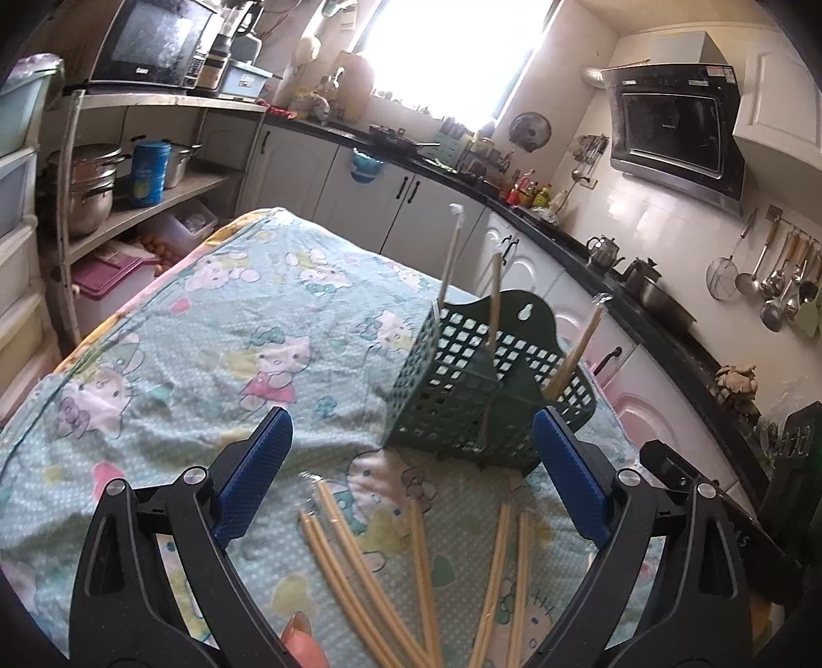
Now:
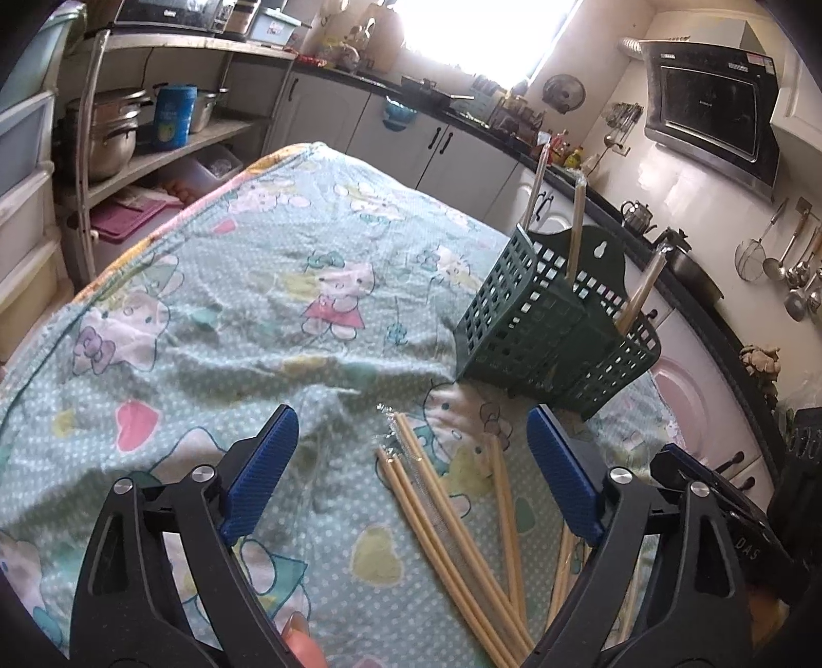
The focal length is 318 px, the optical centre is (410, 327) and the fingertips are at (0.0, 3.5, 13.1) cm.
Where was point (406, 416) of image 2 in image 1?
[328, 482]
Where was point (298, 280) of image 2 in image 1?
[241, 358]
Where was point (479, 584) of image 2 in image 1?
[389, 630]
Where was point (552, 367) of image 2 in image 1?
[482, 428]
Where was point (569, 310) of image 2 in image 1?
[479, 382]
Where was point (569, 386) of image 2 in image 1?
[500, 447]
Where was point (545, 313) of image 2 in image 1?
[455, 386]
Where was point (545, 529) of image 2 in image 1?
[466, 583]
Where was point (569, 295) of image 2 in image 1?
[483, 366]
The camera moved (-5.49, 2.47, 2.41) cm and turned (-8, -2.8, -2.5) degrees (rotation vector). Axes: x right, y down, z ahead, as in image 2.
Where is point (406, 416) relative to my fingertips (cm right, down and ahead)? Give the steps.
In image 1: (328, 482)
Lens distortion: too large to triangulate
Depth by eye ≈ 21.5 cm
Right of the camera = (x − centre x) × depth ÷ focal length = (406 − 410) × 21.5 ÷ 318 = -0.3 cm
Down from the camera = (y − centre y) × depth ÷ focal length = (416 − 327) × 21.5 ÷ 318 = 6.0 cm
From the fingertips = (right, down, depth) − fingertips = (-0.3, 6.0, 21.5) − (0.0, 3.5, 13.1) = (-0.3, 2.5, 8.4) cm
Between the fingers? no
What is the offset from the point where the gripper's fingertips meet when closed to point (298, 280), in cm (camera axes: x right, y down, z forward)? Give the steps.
In image 1: (241, 358)
Lens distortion: too large to triangulate
Depth by eye ≈ 26.5 cm
Right of the camera ≈ -9.8 cm
Down from the camera ≈ -4.1 cm
From the fingertips = (right, down, depth) − fingertips = (-9.8, -4.1, 26.5) − (0.0, 3.5, 13.1) = (-9.8, -7.6, 13.4) cm
Between the fingers? no
